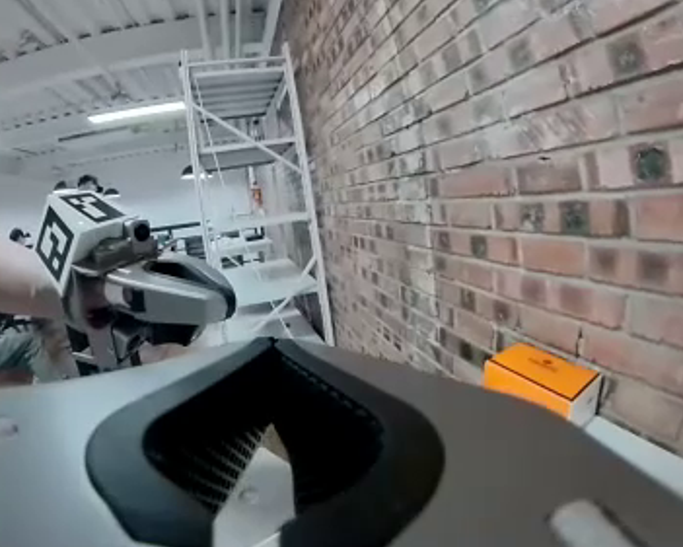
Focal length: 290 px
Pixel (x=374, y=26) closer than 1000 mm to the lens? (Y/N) Y.
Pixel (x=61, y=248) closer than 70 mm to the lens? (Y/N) N.
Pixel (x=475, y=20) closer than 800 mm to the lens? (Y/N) Y.
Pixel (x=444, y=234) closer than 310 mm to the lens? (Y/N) N.
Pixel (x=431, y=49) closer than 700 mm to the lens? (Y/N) Y.
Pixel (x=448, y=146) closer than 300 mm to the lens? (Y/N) N.
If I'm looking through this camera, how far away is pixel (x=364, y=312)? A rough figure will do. Depth: 1239 mm.
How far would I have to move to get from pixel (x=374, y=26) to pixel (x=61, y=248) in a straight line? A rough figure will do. Looks like 861 mm.
